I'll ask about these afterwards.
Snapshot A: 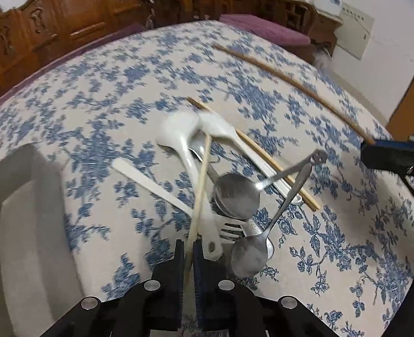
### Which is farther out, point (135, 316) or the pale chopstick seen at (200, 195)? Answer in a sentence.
The pale chopstick seen at (200, 195) is farther.

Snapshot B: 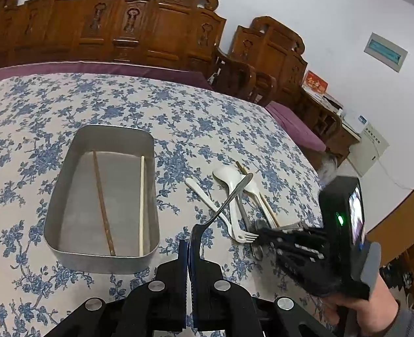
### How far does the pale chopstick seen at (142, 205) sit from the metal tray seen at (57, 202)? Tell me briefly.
Straight line: 118 millimeters.

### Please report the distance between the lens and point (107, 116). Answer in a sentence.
I'd say 399 millimeters.

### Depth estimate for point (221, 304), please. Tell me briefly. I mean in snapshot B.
68 millimeters or so.

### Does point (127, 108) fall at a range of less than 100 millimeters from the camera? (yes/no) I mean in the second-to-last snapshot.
no

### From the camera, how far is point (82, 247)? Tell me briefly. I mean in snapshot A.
Close to 149 millimeters.

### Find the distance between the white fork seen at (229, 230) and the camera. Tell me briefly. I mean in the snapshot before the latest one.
159 millimeters from the camera.

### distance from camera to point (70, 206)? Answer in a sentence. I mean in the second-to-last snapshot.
Point (70, 206) sits about 173 millimeters away.

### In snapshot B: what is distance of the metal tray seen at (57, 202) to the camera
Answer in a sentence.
The depth is 185 millimeters.

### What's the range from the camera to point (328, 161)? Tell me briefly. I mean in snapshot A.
Around 219 millimeters.

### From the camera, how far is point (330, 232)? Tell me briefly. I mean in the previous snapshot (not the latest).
166 millimeters.

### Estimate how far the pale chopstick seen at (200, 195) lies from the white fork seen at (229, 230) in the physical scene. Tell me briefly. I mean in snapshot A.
About 40 millimeters apart.

